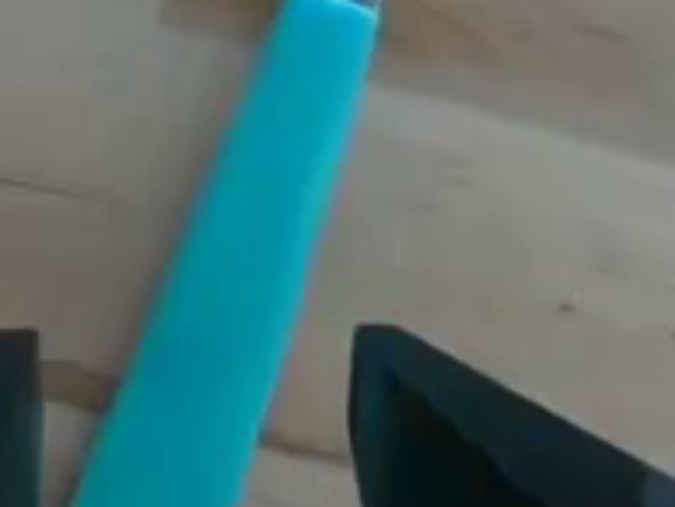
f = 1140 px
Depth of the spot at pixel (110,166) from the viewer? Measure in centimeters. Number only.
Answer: 13.6
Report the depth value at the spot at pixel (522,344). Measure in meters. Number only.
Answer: 0.154
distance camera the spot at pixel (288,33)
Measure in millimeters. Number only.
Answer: 130
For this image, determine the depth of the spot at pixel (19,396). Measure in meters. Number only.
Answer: 0.087
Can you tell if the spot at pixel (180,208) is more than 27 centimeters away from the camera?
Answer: no
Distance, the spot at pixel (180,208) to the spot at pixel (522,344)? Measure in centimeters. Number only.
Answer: 4.8
